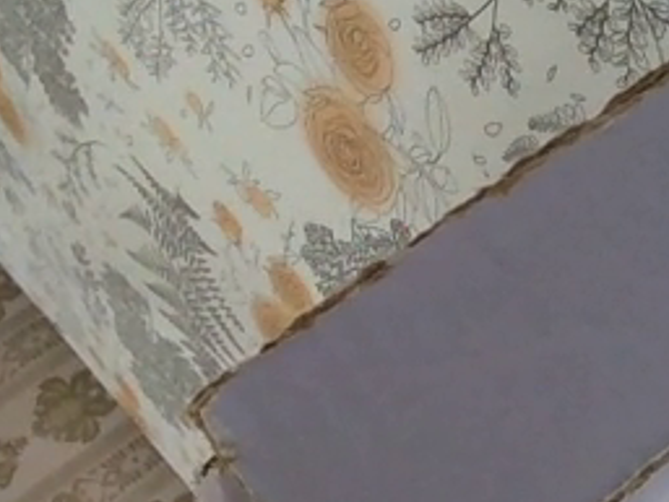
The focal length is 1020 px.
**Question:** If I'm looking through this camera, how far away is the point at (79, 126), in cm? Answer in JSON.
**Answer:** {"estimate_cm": 49.4}

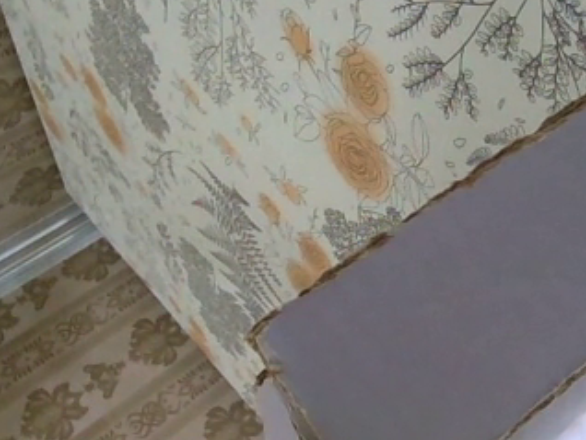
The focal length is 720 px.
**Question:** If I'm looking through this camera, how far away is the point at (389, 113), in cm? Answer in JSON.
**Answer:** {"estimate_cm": 27.4}

